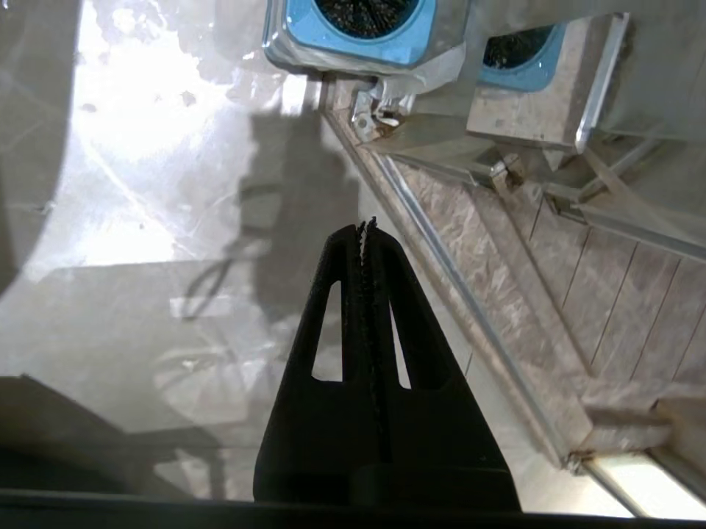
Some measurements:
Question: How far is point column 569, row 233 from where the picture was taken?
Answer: 60.0 cm.

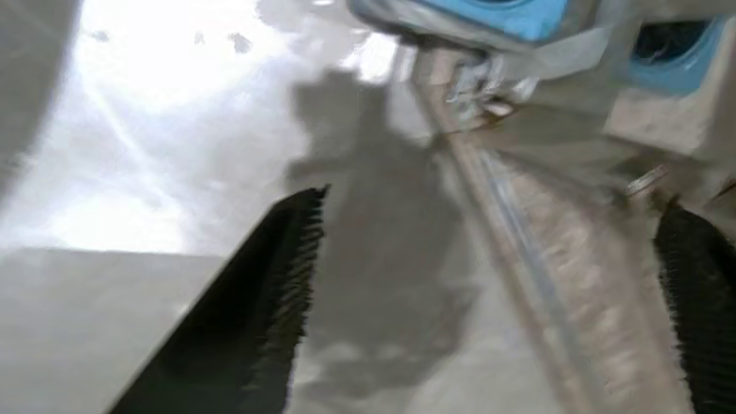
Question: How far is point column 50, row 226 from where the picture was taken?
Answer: 47.1 cm.

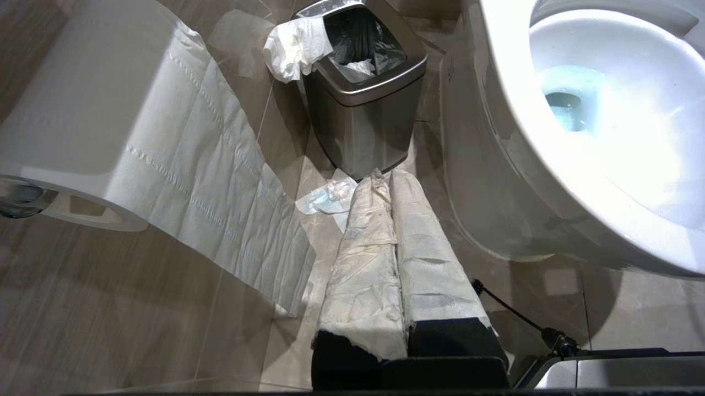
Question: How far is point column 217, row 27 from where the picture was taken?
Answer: 43.5 cm.

